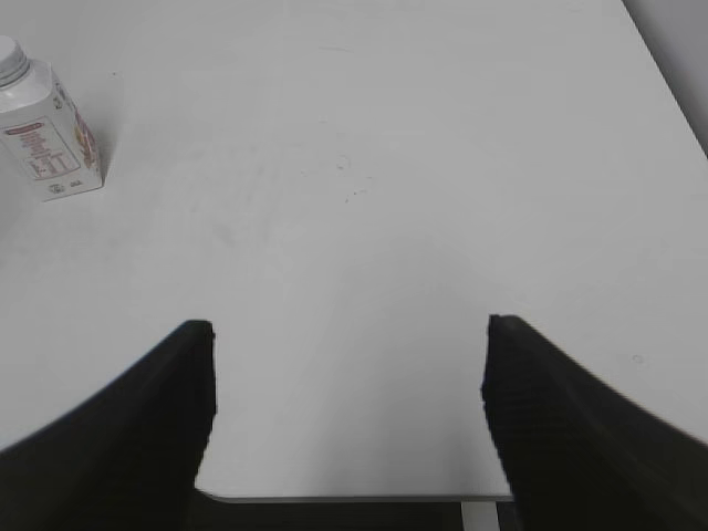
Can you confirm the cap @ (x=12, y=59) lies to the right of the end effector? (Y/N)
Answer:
N
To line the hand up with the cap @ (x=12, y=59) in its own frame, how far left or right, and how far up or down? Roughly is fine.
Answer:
Shift 0.22 m to the left and 0.04 m up.
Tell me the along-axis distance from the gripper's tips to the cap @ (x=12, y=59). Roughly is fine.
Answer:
0.29 m along the approach axis.
